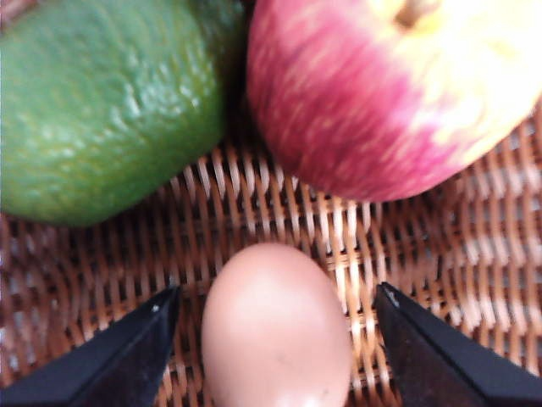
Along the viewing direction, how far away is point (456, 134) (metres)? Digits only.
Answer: 0.077
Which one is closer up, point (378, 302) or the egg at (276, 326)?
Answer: egg at (276, 326)
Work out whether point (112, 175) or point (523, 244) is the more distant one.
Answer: point (523, 244)
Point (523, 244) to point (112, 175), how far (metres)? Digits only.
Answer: 0.118
